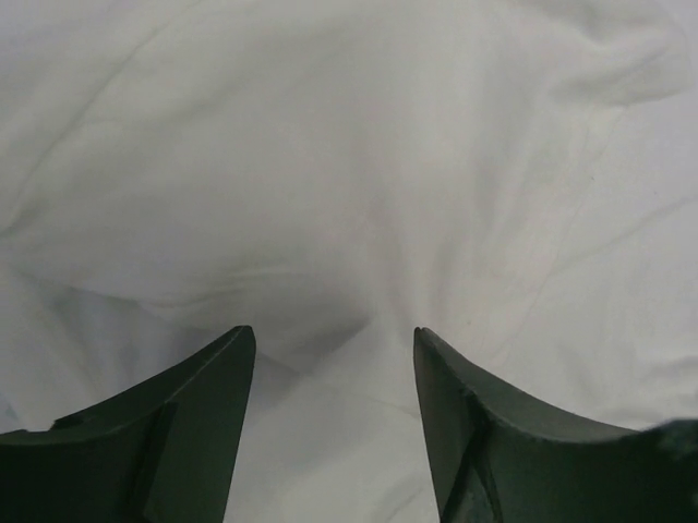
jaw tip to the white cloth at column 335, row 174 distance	59 millimeters
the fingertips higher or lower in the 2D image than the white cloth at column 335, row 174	lower
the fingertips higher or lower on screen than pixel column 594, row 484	higher
